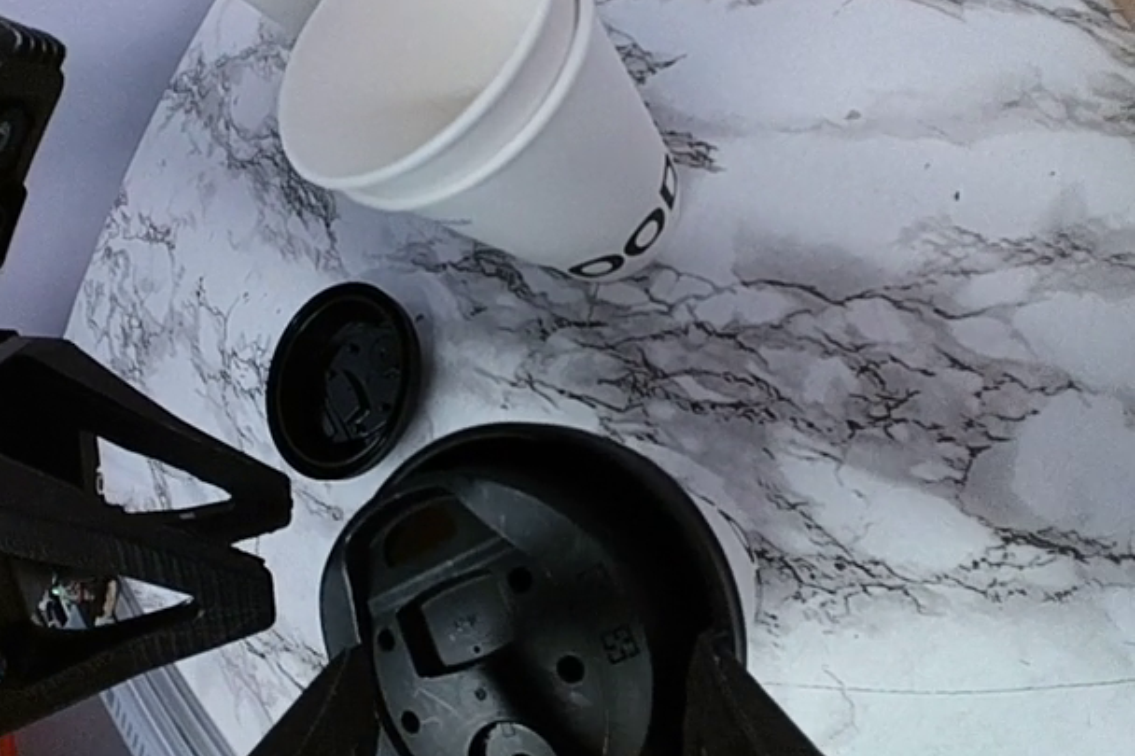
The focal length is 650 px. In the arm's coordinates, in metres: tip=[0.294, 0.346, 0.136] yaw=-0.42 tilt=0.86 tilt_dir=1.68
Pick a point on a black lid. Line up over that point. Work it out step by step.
Black lid: pixel (344, 376)
Where the gripper would land: (548, 671)
Offset right in the image ≈ -0.165 m
Offset up in the image ≈ 0.093 m
Image right, in the arm's axes = (cos(yaw), sin(yaw)) = (cos(-0.42), sin(-0.42)) = (0.913, -0.408)
Image up, in the arm's axes = (-sin(yaw), cos(yaw)) = (0.408, 0.913)
Move = offset right · image right + offset up · image up = -0.165 · (0.913, -0.408) + 0.093 · (0.408, 0.913) = (-0.113, 0.152) m
Target = tip + move = (0.294, 0.346) + (-0.113, 0.152) = (0.181, 0.498) m
Length of the move = √((-0.113)² + 0.152²) = 0.189 m
Already lined up (within 0.02 m)? 0.189 ≥ 0.02, so no
